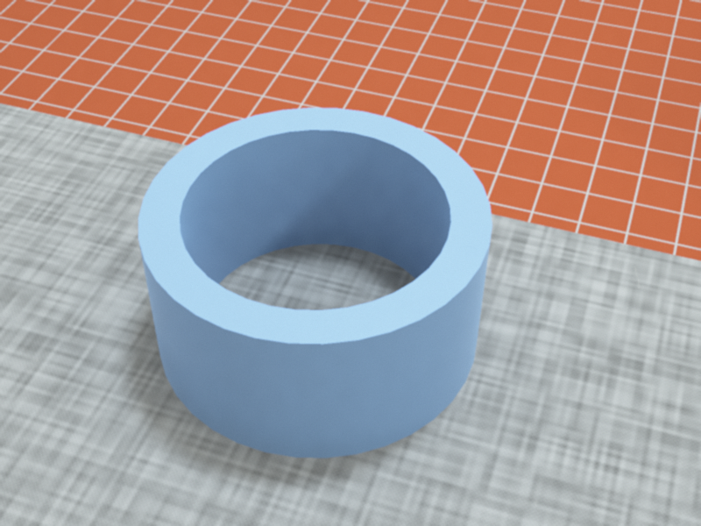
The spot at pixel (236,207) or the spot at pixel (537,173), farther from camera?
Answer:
The spot at pixel (537,173).
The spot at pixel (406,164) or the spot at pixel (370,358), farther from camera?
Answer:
The spot at pixel (406,164).
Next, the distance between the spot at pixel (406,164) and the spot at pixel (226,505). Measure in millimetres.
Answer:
Around 113 mm.
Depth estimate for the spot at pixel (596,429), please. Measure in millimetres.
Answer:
Around 301 mm.
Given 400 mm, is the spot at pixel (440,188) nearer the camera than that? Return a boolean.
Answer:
True
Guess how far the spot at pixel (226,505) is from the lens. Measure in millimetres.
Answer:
Around 282 mm.
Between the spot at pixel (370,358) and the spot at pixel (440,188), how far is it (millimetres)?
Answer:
Around 63 mm.
